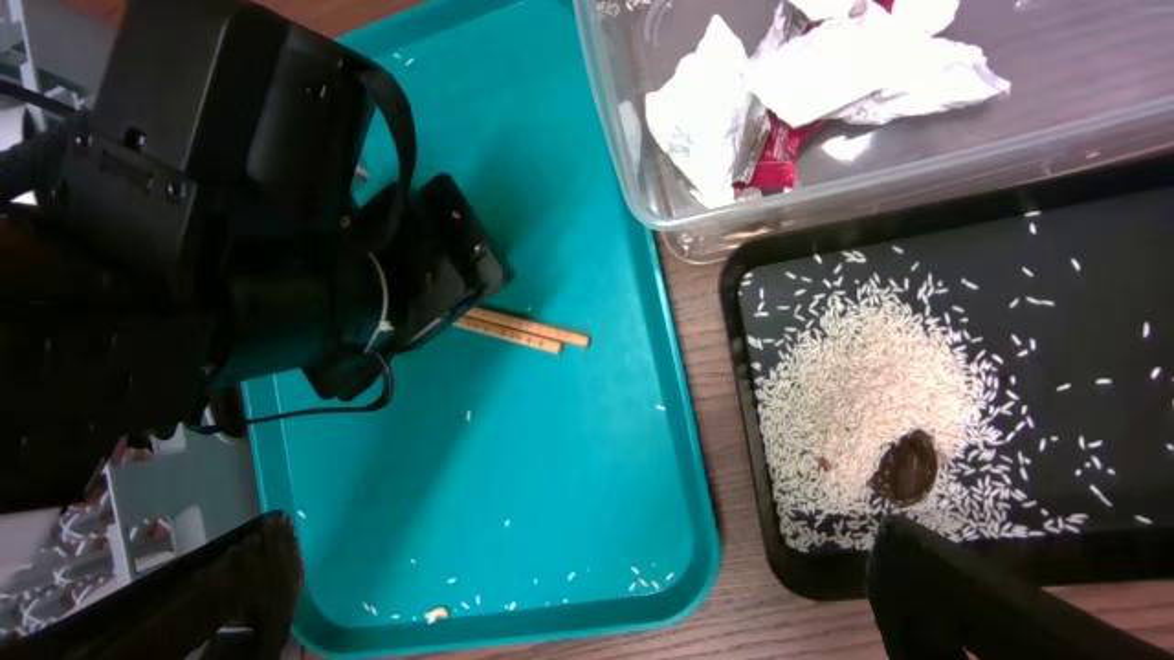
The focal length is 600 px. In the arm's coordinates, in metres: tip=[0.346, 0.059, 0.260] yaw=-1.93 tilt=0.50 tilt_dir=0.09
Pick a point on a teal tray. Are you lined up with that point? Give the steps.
Teal tray: pixel (490, 497)
Spot straight below the gripper: (685, 399)
Gap right in the picture ≈ -0.125 m
Gap up in the picture ≈ -0.069 m
Picture right, in the arm's axes = (cos(yaw), sin(yaw)) = (cos(-1.93), sin(-1.93)) = (-0.352, -0.936)
Picture up, in the arm's axes = (-sin(yaw), cos(yaw)) = (0.936, -0.352)
Move = gap right × picture right + gap up × picture up = -0.125 × (-0.352, -0.936) + (-0.069) × (0.936, -0.352) = (-0.021, 0.141) m
Goal = tip + move = (0.346, 0.059) + (-0.021, 0.141) = (0.325, 0.200) m
Distance to move = √((-0.021)² + 0.141²) = 0.143 m
Lined up (within 0.02 m)? 0.143 ≥ 0.02, so no
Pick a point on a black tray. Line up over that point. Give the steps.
Black tray: pixel (1103, 220)
Spot straight below the gripper: (685, 399)
Gap right in the picture ≈ 0.210 m
Gap up in the picture ≈ 0.096 m
Picture right, in the arm's axes = (cos(yaw), sin(yaw)) = (cos(-1.93), sin(-1.93)) = (-0.352, -0.936)
Picture up, in the arm's axes = (-sin(yaw), cos(yaw)) = (0.936, -0.352)
Move = gap right × picture right + gap up × picture up = 0.210 × (-0.352, -0.936) + 0.096 × (0.936, -0.352) = (0.016, -0.230) m
Goal = tip + move = (0.346, 0.059) + (0.016, -0.230) = (0.362, -0.171) m
Distance to move = √(0.016² + (-0.230)²) = 0.231 m
Already lined up (within 0.02 m)? 0.231 ≥ 0.02, so no
